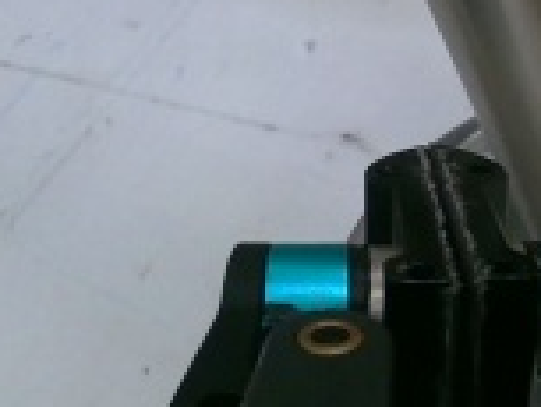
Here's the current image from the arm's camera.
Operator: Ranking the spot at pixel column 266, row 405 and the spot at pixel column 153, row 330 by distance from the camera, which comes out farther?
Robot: Farther: the spot at pixel column 153, row 330
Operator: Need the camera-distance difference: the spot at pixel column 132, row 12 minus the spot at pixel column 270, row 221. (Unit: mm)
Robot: Depth difference is 122 millimetres.
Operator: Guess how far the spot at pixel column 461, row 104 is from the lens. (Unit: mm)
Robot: It's roughly 229 millimetres from the lens.
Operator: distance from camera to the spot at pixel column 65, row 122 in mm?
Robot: Somewhere near 331 millimetres.
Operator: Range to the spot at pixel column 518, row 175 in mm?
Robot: Maybe 121 millimetres.
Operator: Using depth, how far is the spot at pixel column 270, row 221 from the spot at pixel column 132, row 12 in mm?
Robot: Roughly 166 millimetres in a straight line.
